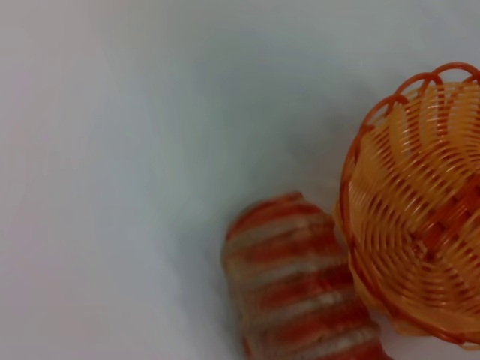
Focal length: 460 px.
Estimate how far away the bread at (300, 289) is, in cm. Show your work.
True size ≈ 5.3 cm
Edge pixels: (238, 314), (349, 271)
Size in the image = sqrt((349 - 238)^2 + (314 - 271)^2) = 119 px
Distance from the camera = focal length * true size / size in the image = 460 * 5.3 / 119 = 20.5 cm
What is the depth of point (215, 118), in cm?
26.1
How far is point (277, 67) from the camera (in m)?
0.285
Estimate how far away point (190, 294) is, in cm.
22.1
